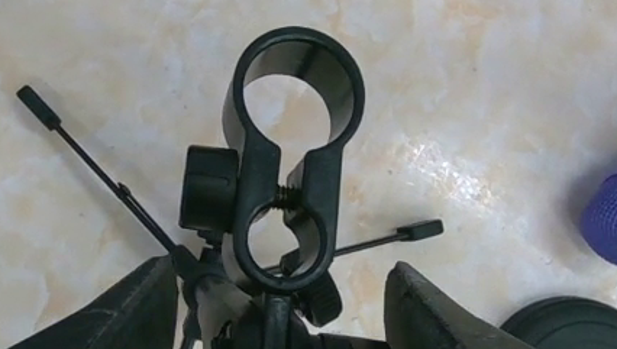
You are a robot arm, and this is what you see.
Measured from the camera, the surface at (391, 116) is 33.4 cm away.
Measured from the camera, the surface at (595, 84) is 36.3 cm away.
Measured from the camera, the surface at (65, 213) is 29.2 cm away.
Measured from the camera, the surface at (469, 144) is 34.3 cm away.
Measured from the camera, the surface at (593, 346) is 33.1 cm away.
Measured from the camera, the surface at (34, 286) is 28.6 cm away.
